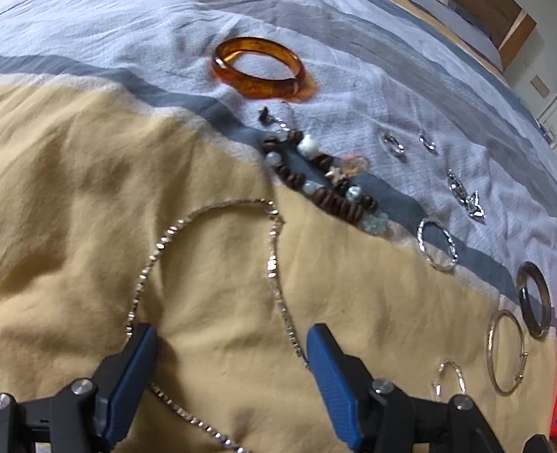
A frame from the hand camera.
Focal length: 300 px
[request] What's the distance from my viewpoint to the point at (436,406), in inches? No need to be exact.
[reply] Roughly 3 inches.
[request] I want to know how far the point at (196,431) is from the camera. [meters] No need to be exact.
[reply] Roughly 0.08 meters.
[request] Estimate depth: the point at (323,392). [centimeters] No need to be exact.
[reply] Roughly 9 centimeters.
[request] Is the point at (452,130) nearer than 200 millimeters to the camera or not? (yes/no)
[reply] No.
